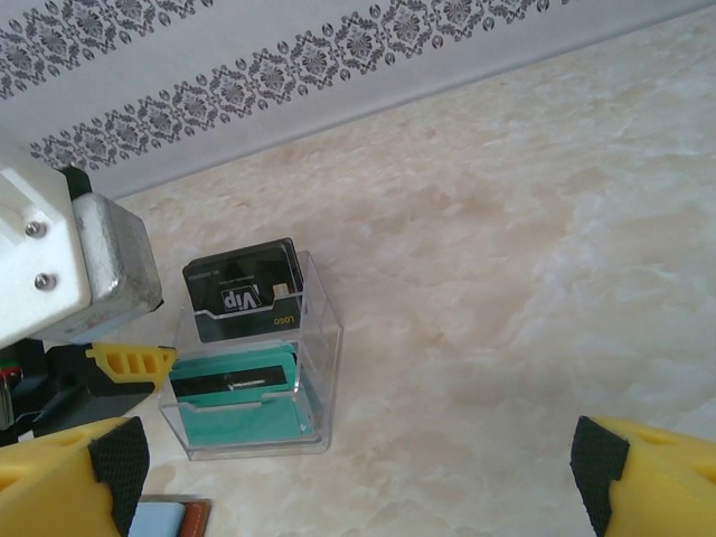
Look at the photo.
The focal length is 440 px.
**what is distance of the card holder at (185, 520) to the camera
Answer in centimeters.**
26.5 cm.

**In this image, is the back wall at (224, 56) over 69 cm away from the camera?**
No.

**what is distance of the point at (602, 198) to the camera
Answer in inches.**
12.8 in.

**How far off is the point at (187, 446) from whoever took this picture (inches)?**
11.8 in.

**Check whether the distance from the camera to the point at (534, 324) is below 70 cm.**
Yes.

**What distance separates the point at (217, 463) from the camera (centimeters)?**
29.3 cm.

